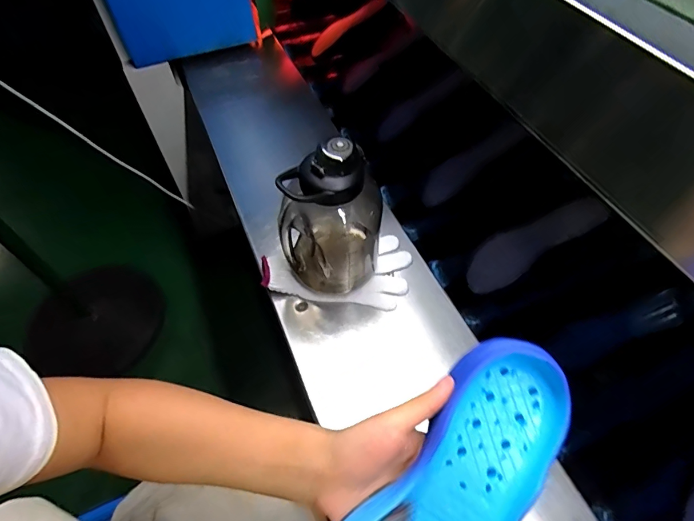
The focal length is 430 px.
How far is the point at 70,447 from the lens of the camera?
11.91 inches

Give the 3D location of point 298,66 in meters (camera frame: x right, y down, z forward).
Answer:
(-0.134, -0.539, 1.188)

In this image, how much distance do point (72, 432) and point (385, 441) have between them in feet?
0.71

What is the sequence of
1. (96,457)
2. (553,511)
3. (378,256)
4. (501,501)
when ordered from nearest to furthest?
(501,501)
(96,457)
(553,511)
(378,256)

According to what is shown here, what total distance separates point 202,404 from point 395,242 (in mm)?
426

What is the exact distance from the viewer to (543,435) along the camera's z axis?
0.30 meters

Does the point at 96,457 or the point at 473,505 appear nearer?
the point at 473,505

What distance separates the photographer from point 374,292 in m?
0.63

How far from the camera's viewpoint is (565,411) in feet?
0.96

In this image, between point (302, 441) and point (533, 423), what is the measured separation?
6.27 inches

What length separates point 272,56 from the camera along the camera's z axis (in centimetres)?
114.9

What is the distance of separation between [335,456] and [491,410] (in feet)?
0.37

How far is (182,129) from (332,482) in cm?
105.9

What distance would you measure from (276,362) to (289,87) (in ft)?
3.56

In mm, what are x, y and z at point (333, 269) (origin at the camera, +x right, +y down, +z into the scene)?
(-19, 13, 604)

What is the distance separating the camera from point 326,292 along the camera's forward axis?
0.62 m

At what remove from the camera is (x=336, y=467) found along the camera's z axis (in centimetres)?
28.7

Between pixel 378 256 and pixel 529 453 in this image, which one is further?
pixel 378 256

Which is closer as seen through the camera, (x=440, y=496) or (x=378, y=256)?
(x=440, y=496)

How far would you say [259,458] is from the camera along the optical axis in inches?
11.83

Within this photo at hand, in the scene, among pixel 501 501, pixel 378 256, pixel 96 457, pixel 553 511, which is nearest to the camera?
pixel 501 501

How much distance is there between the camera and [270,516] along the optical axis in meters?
0.43

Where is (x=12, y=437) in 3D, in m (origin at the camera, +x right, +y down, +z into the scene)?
(-0.181, 0.095, 0.232)
